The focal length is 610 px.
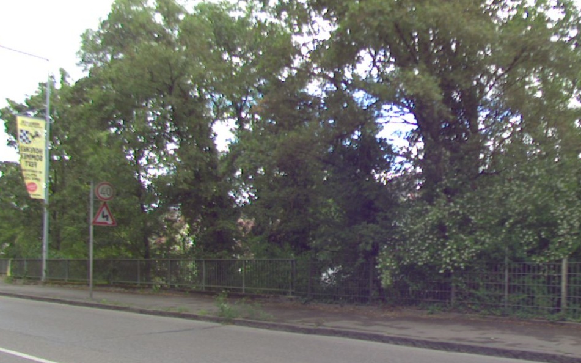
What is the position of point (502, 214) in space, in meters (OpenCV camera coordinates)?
(4.33, 0.63, 12.03)

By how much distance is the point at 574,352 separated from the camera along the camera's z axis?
25.3ft

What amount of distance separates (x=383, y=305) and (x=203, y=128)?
35.0 feet

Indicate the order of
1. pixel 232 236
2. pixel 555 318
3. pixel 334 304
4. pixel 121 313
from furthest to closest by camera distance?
pixel 232 236 > pixel 121 313 > pixel 334 304 > pixel 555 318

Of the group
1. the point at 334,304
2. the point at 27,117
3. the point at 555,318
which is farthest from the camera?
the point at 27,117

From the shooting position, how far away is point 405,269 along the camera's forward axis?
13.7 m

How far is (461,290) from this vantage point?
12137 mm

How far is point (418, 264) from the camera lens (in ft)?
41.4

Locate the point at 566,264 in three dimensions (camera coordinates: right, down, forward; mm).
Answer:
(4943, 1411, 10311)

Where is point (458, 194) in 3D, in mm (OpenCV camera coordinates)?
(4037, 277, 14292)

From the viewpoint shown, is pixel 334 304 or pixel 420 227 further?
pixel 334 304

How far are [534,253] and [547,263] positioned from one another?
2.04ft

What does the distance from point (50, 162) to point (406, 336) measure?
84.9ft

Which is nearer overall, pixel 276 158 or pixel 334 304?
pixel 276 158

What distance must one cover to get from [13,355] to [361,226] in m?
8.00

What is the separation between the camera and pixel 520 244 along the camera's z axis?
38.0ft

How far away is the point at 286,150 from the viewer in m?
13.3

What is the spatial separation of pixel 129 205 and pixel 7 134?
10.5m

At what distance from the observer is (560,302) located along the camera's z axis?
438 inches

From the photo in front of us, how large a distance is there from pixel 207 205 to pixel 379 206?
346 inches

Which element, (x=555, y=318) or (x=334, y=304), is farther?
(x=334, y=304)

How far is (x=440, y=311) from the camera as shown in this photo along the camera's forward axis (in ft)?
40.4

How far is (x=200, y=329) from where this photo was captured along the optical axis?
1306 cm
